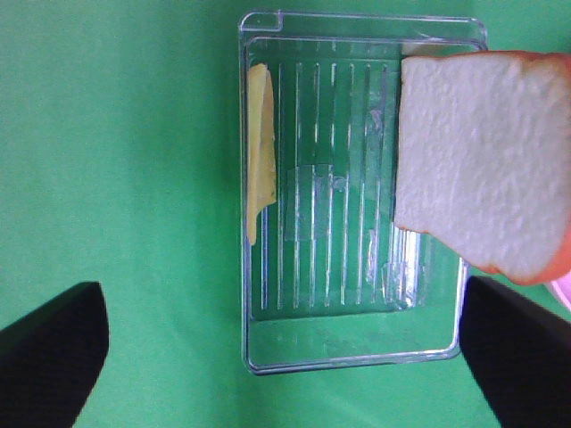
Quick one: gripper-relative move to the bread slice at pixel x=484, y=169, all three components in mm?
It needs 97 millimetres right, 9 millimetres up and 98 millimetres forward.

What's the approach distance from the fingertips to the green cloth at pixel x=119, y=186 in mm?
153 millimetres ahead.

Does reaching the green cloth mean moving the hand left or right?
The green cloth? left.

